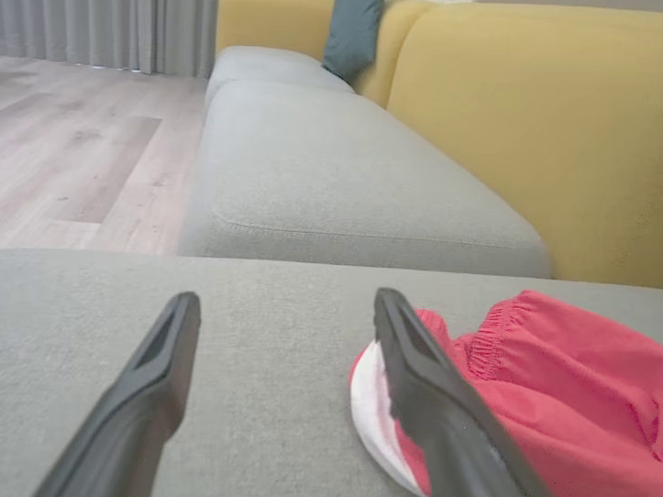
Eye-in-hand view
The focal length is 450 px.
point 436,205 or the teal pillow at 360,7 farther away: the teal pillow at 360,7
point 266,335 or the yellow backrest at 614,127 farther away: the yellow backrest at 614,127
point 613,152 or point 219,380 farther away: point 613,152
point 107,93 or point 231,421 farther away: point 107,93
